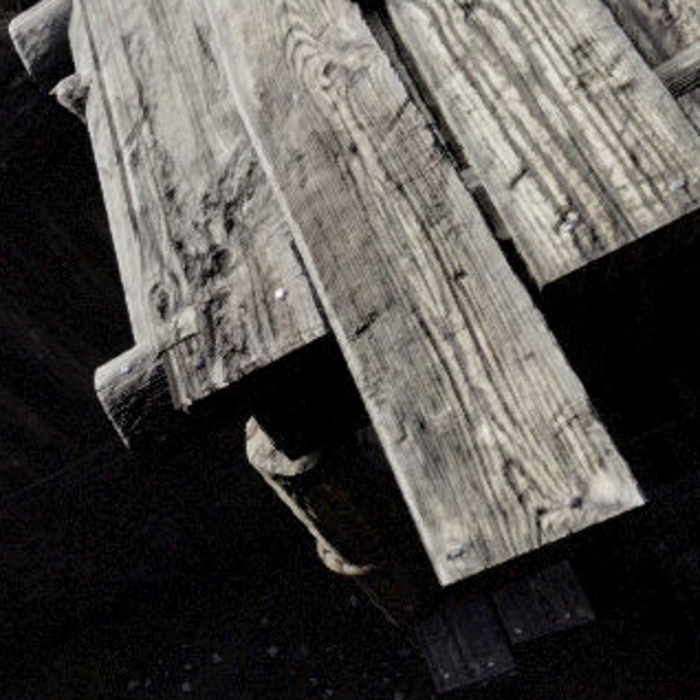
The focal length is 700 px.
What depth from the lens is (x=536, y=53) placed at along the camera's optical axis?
6.56 feet

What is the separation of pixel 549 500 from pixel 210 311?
110 cm

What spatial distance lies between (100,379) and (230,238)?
58cm

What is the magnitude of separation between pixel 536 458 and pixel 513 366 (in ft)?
0.76

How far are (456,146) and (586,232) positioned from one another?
468mm

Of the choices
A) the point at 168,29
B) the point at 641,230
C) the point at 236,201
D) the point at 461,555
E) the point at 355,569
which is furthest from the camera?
the point at 355,569

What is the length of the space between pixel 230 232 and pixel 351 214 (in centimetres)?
39

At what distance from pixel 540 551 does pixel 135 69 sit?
7.17ft

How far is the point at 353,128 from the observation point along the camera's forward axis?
7.04ft

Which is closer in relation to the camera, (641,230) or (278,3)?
(641,230)

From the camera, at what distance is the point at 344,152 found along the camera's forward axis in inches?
83.7

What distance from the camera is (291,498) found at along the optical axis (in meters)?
2.98

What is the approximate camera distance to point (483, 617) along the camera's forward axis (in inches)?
152

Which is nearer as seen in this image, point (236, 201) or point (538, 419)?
point (538, 419)

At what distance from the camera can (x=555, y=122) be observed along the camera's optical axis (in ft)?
6.22

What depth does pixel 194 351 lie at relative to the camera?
80.0 inches

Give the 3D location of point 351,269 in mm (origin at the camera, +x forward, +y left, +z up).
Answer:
(1944, -3, 206)

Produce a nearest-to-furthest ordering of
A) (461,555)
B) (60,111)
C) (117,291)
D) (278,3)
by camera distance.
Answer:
(461,555), (278,3), (60,111), (117,291)

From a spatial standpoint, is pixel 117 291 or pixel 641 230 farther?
pixel 117 291

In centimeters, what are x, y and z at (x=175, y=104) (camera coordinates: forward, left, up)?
(250, 59, 82)

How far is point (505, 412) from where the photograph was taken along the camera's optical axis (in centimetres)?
164

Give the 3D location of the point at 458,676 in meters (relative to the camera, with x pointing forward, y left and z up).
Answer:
(3.73, -0.61, -1.82)

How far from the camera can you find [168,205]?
7.58ft
